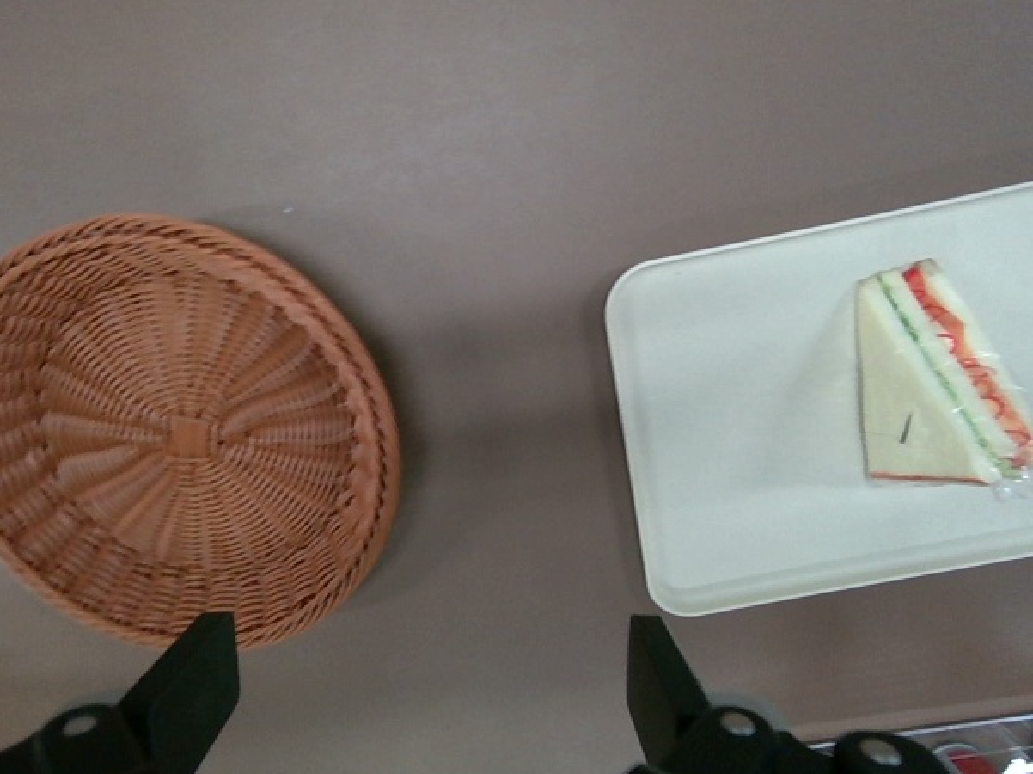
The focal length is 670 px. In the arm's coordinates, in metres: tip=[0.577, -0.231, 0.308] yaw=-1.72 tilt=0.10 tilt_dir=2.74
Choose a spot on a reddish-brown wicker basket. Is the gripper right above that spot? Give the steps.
Reddish-brown wicker basket: at (165, 442)
Going straight down, the gripper lands at: (477, 372)
Error right in the picture ≈ -0.217 m
Error up in the picture ≈ -0.046 m
Picture right, in the arm's axes = (cos(yaw), sin(yaw)) = (cos(-1.72), sin(-1.72)) = (-0.149, -0.989)
Picture up, in the arm's axes = (-sin(yaw), cos(yaw)) = (0.989, -0.149)
Move = error right * picture right + error up * picture up = -0.217 * (-0.149, -0.989) + (-0.046) * (0.989, -0.149) = (-0.013, 0.221) m
Goal = tip + move = (0.577, -0.231) + (-0.013, 0.221) = (0.564, -0.010) m
Distance to move = sqrt((-0.013)^2 + 0.221^2) = 0.221 m
Lined up (within 0.02 m)? 0.221 >= 0.02, so no
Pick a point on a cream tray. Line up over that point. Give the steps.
Cream tray: at (724, 420)
Going straight down, the gripper lands at: (477, 372)
Error right in the picture ≈ 0.171 m
Error up in the picture ≈ -0.036 m
Picture right, in the arm's axes = (cos(yaw), sin(yaw)) = (cos(-1.72), sin(-1.72)) = (-0.149, -0.989)
Picture up, in the arm's axes = (-sin(yaw), cos(yaw)) = (0.989, -0.149)
Move = error right * picture right + error up * picture up = 0.171 * (-0.149, -0.989) + (-0.036) * (0.989, -0.149) = (-0.061, -0.164) m
Goal = tip + move = (0.577, -0.231) + (-0.061, -0.164) = (0.516, -0.395) m
Distance to move = sqrt((-0.061)^2 + (-0.164)^2) = 0.175 m
Lined up before the move (within 0.02 m)? 0.175 >= 0.02, so no
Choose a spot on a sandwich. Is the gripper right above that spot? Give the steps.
Sandwich: at (939, 380)
Going straight down, the gripper lands at: (477, 372)
Error right in the picture ≈ 0.275 m
Error up in the picture ≈ 0.006 m
Picture right, in the arm's axes = (cos(yaw), sin(yaw)) = (cos(-1.72), sin(-1.72)) = (-0.149, -0.989)
Picture up, in the arm's axes = (-sin(yaw), cos(yaw)) = (0.989, -0.149)
Move = error right * picture right + error up * picture up = 0.275 * (-0.149, -0.989) + 0.006 * (0.989, -0.149) = (-0.035, -0.273) m
Goal = tip + move = (0.577, -0.231) + (-0.035, -0.273) = (0.542, -0.504) m
Distance to move = sqrt((-0.035)^2 + (-0.273)^2) = 0.275 m
Lined up (within 0.02 m)? 0.275 >= 0.02, so no
